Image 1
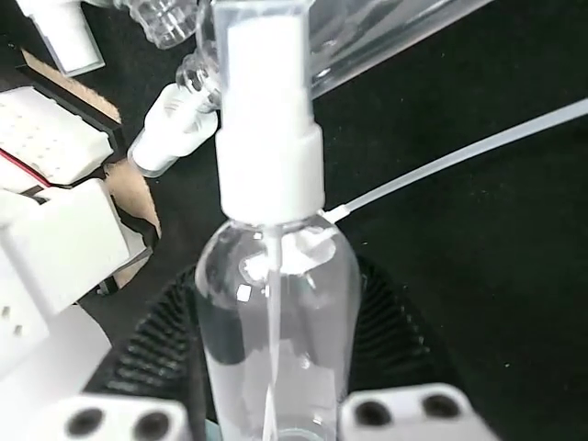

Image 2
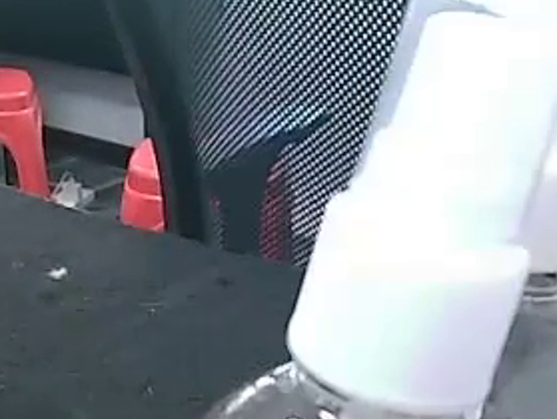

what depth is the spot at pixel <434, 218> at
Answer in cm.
10.0 cm.
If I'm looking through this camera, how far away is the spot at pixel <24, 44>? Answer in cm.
241.4 cm.
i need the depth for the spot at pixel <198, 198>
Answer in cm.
60.5 cm.
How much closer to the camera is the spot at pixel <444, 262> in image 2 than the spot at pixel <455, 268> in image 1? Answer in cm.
5.5 cm.
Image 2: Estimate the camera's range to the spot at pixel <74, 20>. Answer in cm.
232.9 cm.
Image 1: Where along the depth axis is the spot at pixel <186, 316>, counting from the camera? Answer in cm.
10.5 cm.
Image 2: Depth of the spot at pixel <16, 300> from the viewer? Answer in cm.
32.2 cm.
